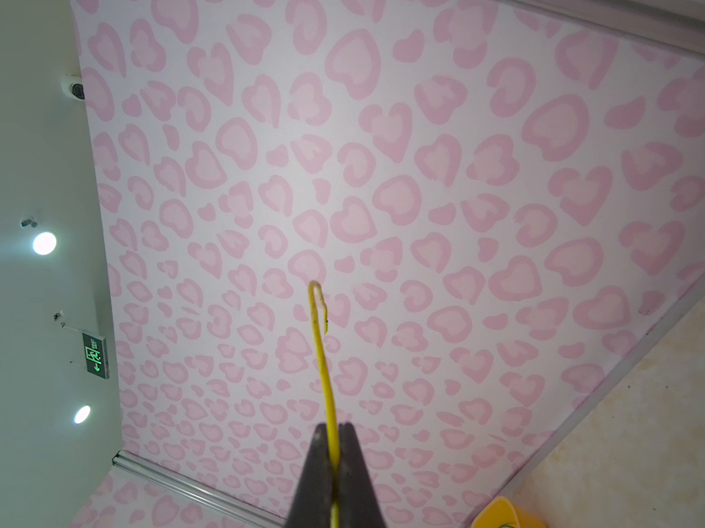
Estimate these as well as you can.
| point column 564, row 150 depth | 40.7 centimetres. |
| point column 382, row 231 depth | 49.2 centimetres. |
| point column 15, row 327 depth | 149.5 centimetres. |
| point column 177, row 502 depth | 85.8 centimetres. |
